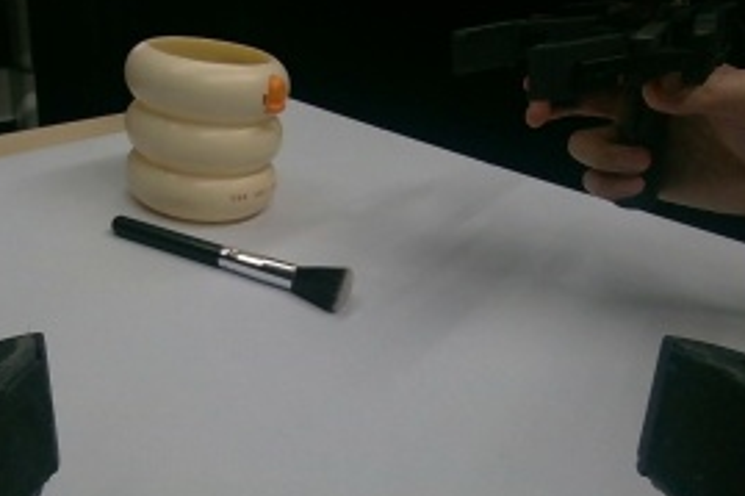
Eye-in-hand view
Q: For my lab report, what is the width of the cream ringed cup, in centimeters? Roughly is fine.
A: 10
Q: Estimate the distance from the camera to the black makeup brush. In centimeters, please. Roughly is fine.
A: 35
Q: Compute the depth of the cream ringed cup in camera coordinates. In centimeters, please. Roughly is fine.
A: 36
